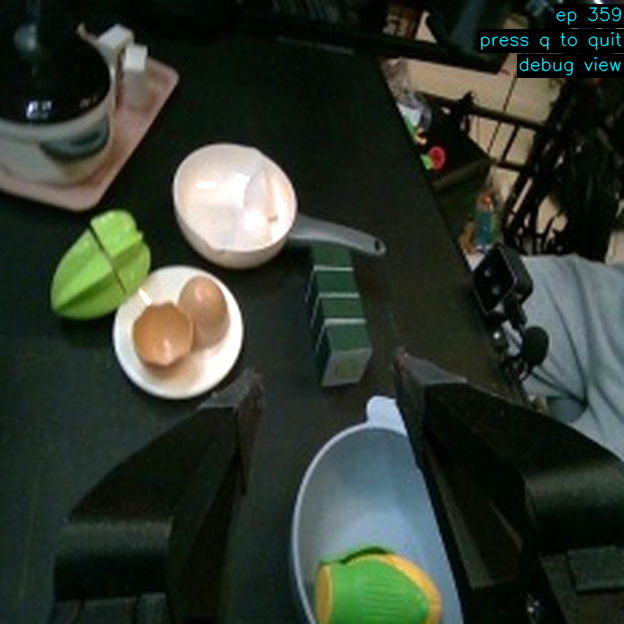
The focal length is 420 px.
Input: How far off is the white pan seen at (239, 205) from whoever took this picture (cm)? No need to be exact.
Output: ~41 cm.
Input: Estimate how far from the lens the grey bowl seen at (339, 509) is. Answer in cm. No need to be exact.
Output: ~28 cm.
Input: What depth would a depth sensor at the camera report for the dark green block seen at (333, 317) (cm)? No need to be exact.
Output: ~34 cm.
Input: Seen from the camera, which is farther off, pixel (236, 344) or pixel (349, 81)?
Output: Pixel (349, 81).
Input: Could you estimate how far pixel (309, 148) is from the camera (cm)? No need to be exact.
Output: ~50 cm.
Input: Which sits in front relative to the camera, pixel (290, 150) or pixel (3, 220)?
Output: Pixel (3, 220).
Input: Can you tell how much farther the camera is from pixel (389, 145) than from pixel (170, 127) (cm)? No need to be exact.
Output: ~8 cm.
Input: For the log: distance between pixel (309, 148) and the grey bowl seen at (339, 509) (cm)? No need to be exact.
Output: ~33 cm.
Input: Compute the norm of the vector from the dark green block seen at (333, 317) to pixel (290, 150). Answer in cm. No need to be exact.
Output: ~22 cm.
